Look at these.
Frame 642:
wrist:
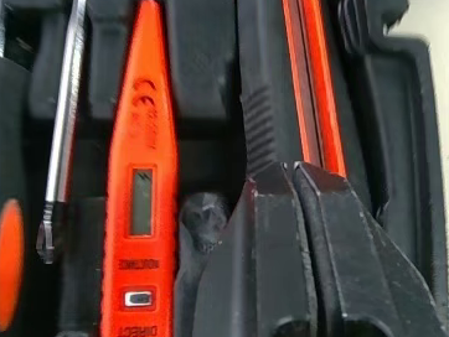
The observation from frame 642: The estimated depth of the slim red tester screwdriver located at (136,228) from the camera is 12.0 cm.
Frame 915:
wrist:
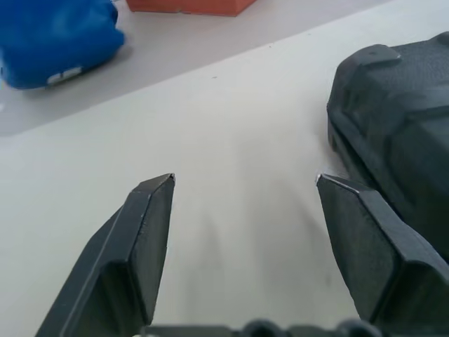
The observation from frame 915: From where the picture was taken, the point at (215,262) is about 14.7 cm away.
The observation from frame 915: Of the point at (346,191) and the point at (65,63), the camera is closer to the point at (346,191).
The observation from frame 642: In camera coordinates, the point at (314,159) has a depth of 11.7 cm.
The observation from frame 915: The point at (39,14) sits 29.8 cm from the camera.
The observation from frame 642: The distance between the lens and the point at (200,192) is 13.1 cm.
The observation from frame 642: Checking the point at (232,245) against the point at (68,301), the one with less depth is the point at (232,245).
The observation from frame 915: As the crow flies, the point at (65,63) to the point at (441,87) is 35.0 cm.
